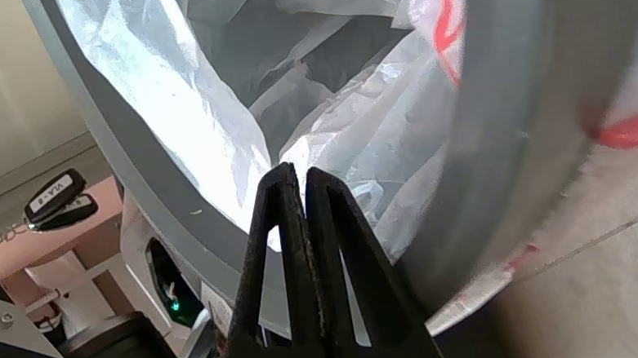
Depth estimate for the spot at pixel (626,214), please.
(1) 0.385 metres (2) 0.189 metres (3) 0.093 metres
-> 1
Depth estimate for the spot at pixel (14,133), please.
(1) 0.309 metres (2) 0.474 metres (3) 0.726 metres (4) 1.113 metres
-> 4
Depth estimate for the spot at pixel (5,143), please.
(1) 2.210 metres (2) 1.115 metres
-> 2
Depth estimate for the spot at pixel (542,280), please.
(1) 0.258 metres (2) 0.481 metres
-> 2
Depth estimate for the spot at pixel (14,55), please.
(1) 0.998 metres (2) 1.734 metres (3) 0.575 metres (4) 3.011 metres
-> 1
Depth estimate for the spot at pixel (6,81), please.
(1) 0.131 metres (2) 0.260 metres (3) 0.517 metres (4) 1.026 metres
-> 4
